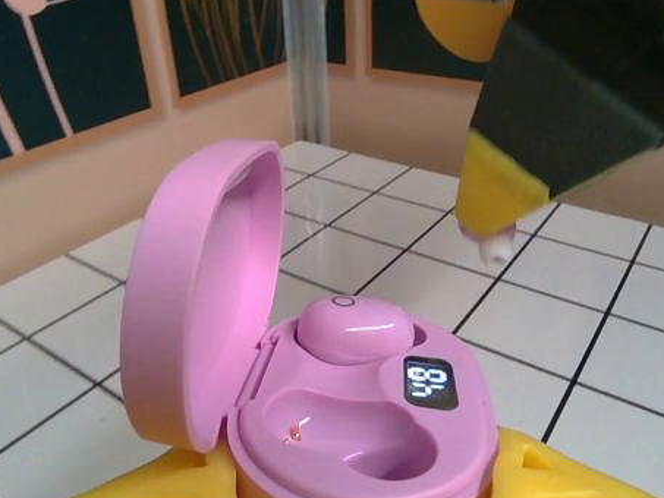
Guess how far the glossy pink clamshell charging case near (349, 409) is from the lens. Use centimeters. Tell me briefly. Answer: Close to 9.0 cm.
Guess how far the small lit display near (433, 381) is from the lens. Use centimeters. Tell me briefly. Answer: Close to 9.4 cm.
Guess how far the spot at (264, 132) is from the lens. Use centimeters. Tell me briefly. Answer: Close to 85.6 cm.
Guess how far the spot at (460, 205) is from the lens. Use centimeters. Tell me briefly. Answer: Close to 20.6 cm.
